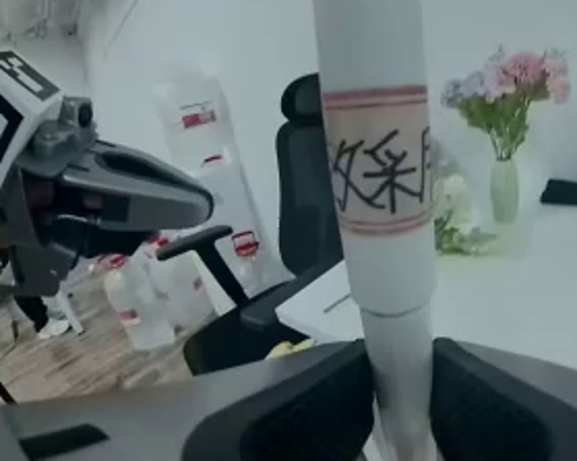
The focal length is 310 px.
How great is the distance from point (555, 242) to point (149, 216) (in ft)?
1.710

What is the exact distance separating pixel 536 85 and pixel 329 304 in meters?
0.438

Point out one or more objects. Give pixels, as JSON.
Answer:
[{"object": "broom", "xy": [377, 149]}]

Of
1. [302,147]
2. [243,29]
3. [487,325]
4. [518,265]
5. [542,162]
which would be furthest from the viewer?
[243,29]

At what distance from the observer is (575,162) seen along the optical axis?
0.466 metres

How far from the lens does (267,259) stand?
156.0 cm

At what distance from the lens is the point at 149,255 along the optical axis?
6.015 feet

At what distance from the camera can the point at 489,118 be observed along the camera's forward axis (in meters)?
0.428

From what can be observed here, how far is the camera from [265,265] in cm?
150.8

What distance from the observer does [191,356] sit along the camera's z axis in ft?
2.980

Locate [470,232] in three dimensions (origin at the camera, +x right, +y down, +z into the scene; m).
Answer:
(0.248, 0.008, 0.382)

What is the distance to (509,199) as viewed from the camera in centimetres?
45.0

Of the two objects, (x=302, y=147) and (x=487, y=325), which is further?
(x=302, y=147)

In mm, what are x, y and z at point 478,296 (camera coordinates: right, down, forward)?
(230, 91, 340)

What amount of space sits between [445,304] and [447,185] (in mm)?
192

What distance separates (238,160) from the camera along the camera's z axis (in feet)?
5.166

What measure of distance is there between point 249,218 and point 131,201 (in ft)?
4.700

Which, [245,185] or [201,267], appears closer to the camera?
[245,185]
